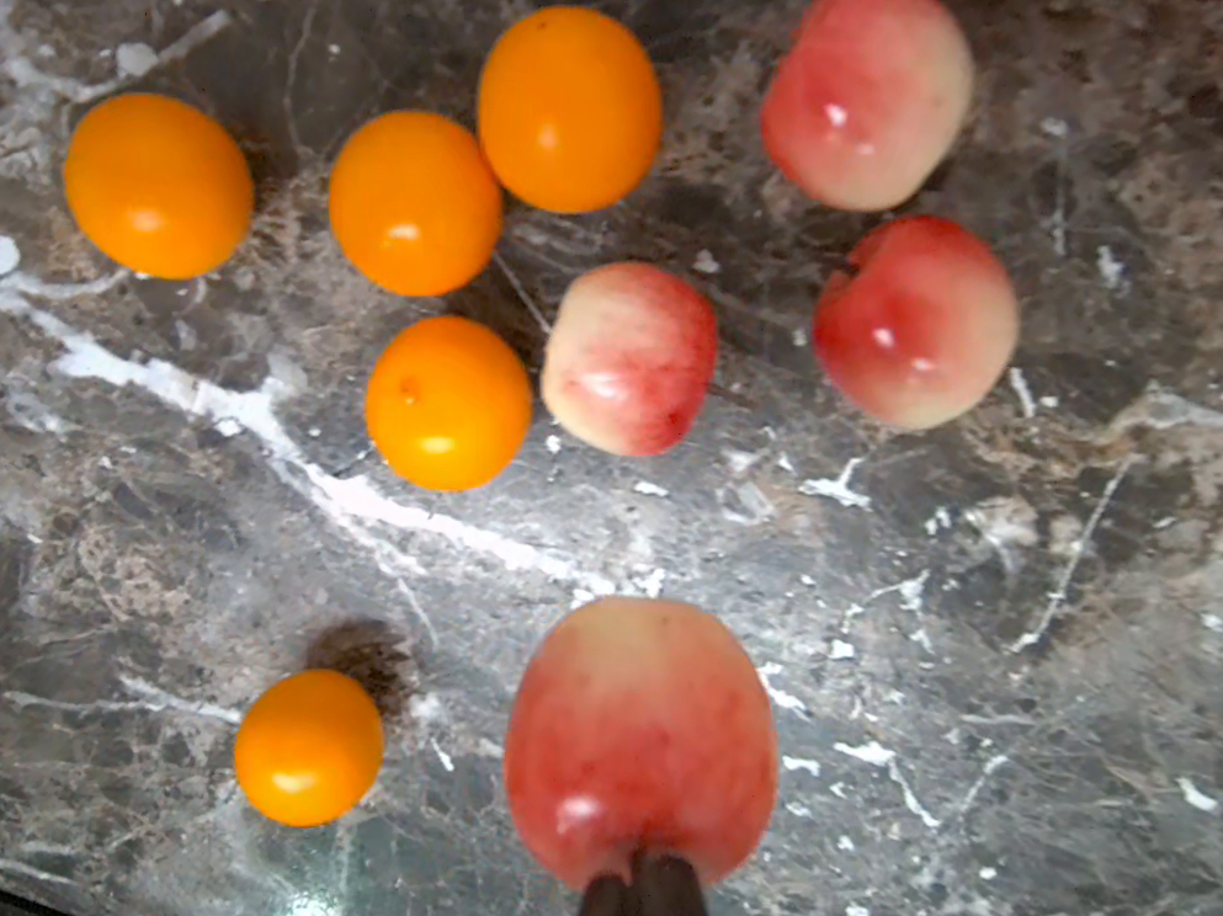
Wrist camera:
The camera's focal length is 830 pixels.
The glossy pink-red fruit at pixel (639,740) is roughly 3.3 cm across.
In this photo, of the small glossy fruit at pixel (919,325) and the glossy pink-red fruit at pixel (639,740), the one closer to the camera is the glossy pink-red fruit.
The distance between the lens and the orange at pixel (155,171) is 15.7 cm.
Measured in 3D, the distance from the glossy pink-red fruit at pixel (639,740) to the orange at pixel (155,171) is 13.7 cm.
